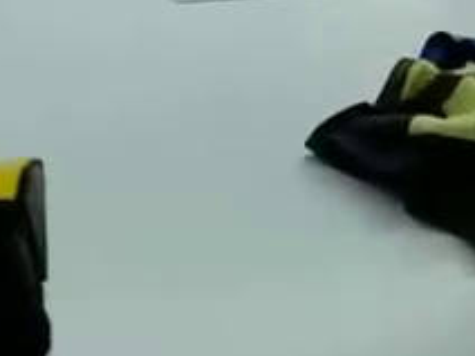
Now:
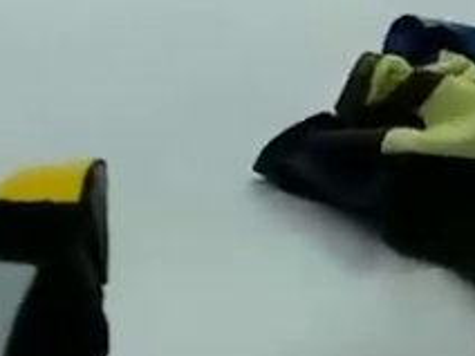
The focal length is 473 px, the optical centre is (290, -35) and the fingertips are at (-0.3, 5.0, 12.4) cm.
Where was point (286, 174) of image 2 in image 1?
[334, 150]
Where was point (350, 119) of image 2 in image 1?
[387, 110]
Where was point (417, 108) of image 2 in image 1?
[443, 103]
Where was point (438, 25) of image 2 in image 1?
[465, 40]
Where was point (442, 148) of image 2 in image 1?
[457, 131]
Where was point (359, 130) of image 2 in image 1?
[391, 116]
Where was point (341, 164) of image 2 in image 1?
[377, 143]
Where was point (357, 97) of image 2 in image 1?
[394, 93]
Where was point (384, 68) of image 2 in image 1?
[416, 70]
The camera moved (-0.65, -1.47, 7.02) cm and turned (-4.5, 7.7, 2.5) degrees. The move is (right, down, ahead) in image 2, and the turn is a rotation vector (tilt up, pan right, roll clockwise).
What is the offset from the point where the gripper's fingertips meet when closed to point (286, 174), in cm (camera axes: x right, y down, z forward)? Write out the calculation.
Same point in image 1: (334, 150)
Lens distortion: large, but it has little effect on this depth
Without the rotation = (334, 150) rotated by (4.5, -7.7, -2.5) degrees = (277, 107)
Disparity in y = 107 - 174 = -67 px
Pixels from centre = 107 - (-35) = 142 px
Depth = (focal length · move down - pixels from centre · move ahead) / disparity = (473 · (-1.47) - 142 · 7.02) / (-67) = (-695.31 - 996.84) / (-67) = -1692.15 / (-67) = 25.3 cm
Right of the camera ≈ -0.2 cm
Down from the camera ≈ 12.0 cm
From the fingertips = (right, down, depth) - fingertips = (-0.2, 12.0, 25.3) - (-0.3, 5.0, 12.4) = (0.1, 7.0, 12.9) cm
If I closed now, would that point be between the fingertips? no
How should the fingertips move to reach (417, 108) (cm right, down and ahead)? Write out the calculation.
Same point in image 1: (443, 103)
Lens distortion: large, but it has little effect on this depth
Without the rotation = (443, 103) rotated by (4.5, -7.7, -2.5) degrees = (378, 55)
Disparity in y = 55 - 108 = -53 px
Pixels from centre = 55 - (-35) = 90 px
Depth = (focal length · move down - pixels from centre · move ahead) / disparity = (473 · (-1.47) - 90 · 7.02) / (-53) = (-695.31 - 631.8) / (-53) = -1327.11 / (-53) = 25.0 cm
Right of the camera ≈ 7.2 cm
Down from the camera ≈ 8.1 cm
From the fingertips = (right, down, depth) - fingertips = (7.2, 8.1, 25.0) - (-0.3, 5.0, 12.4) = (7.5, 3.1, 12.6) cm
If I closed now, would that point be between the fingertips? no
